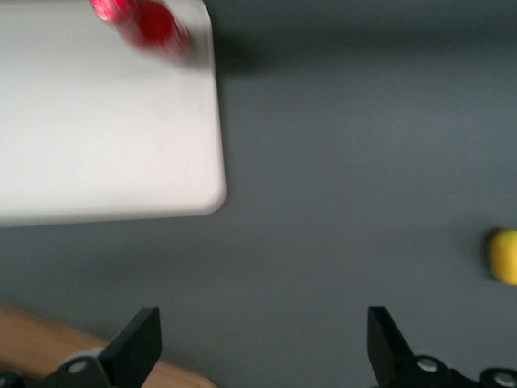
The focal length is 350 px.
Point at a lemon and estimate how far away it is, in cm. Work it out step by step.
Position in the image: (513, 256)
Endpoints: (514, 229), (514, 285)
Apparent size = 285 - 229 = 56 px
Actual size ≈ 7.7 cm
Distance = focal length * actual size / apparent size = 350 * 7.7 / 56 = 48.1 cm
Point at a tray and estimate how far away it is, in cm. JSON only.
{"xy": [94, 136], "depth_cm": 44.6}
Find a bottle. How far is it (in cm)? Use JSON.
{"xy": [142, 18], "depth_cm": 29.6}
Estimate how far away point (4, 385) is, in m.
0.090
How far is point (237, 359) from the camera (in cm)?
52.1
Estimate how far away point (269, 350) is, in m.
0.520
